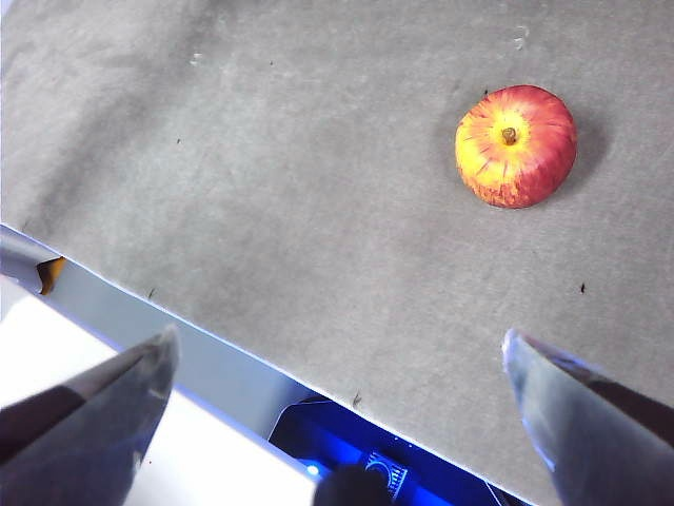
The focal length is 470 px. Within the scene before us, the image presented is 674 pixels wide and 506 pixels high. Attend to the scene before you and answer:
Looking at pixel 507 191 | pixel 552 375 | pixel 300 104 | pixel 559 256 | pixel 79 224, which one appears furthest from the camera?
pixel 79 224

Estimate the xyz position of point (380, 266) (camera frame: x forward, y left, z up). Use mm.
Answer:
(353, -26, -11)

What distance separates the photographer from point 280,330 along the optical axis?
1.203 ft

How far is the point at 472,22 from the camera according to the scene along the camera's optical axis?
1.286 feet

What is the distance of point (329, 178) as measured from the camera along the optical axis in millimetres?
396

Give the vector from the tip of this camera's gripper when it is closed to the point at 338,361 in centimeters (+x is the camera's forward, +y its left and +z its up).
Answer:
(20.7, 0.5, -5.3)

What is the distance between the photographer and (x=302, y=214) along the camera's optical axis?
394 millimetres

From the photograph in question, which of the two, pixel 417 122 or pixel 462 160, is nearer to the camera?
pixel 462 160

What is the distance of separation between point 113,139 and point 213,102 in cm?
13.1

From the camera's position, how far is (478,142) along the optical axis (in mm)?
284

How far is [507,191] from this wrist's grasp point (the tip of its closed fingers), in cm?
19.1

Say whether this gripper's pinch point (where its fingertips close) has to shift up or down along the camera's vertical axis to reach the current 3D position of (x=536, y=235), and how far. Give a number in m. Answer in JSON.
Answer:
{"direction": "up", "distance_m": 0.036}

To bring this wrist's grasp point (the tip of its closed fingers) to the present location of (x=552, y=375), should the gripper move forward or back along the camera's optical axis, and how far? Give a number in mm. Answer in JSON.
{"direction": "back", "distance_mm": 24}

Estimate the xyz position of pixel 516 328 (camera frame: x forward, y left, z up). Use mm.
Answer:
(302, -108, -49)

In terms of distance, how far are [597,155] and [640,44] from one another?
89 millimetres

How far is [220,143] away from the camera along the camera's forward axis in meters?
0.459

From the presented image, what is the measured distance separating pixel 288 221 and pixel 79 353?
235 mm

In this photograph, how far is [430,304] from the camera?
1.079 feet

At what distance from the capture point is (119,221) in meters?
0.476

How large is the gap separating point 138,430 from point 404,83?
35.5cm

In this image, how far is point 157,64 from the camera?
0.540 metres

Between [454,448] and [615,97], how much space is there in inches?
10.12

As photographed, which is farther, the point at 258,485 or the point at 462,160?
the point at 258,485

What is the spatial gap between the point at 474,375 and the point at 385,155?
0.598 feet

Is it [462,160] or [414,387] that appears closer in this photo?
[462,160]

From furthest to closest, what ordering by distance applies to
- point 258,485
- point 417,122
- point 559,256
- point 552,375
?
point 417,122 > point 258,485 > point 559,256 > point 552,375

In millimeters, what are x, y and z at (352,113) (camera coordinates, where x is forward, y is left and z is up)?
(409, -6, 119)
